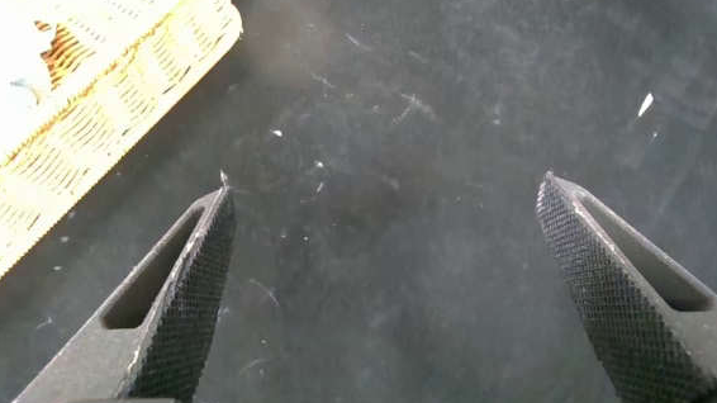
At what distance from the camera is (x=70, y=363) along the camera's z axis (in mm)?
63

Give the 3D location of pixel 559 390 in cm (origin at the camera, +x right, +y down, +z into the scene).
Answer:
(11.1, 10.5, 22.5)

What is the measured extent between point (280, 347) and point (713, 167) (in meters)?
0.308

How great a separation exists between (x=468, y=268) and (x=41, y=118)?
242mm

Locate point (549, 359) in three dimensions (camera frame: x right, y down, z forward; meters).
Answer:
(0.108, 0.089, 0.230)

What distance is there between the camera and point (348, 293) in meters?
0.238

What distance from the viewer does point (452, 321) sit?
235mm

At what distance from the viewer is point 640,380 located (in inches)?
3.11

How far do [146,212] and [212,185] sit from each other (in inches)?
1.68

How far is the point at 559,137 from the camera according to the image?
0.281 metres

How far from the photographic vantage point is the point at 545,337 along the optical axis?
0.234 meters

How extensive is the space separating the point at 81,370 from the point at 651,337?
0.098m

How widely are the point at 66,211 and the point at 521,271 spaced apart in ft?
0.921

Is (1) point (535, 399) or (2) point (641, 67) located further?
(2) point (641, 67)

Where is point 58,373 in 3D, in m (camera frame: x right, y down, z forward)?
(-0.046, 0.027, 0.062)

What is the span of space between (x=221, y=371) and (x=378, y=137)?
0.170 m

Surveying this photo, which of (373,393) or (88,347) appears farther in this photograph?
(373,393)

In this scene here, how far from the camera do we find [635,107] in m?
0.293

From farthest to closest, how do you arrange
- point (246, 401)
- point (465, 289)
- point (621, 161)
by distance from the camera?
point (621, 161) > point (465, 289) > point (246, 401)

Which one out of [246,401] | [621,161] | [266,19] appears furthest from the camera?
[266,19]

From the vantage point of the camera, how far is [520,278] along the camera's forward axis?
245mm

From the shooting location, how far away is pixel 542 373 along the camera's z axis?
0.227 m

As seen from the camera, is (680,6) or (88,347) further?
(680,6)
